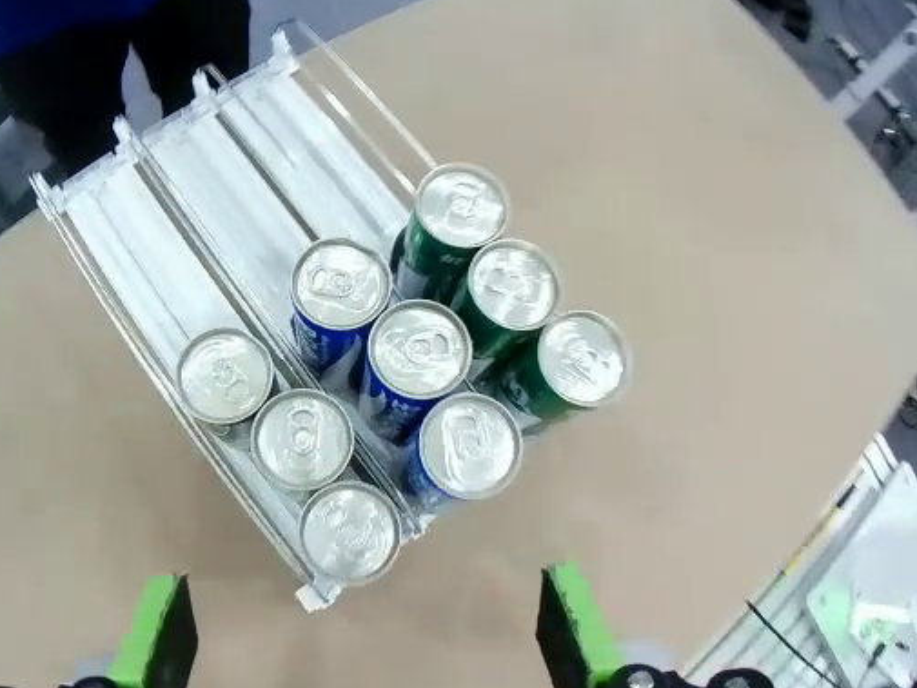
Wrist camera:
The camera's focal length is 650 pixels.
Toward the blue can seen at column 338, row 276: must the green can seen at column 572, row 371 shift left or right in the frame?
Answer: Left
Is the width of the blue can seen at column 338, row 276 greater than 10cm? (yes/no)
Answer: No
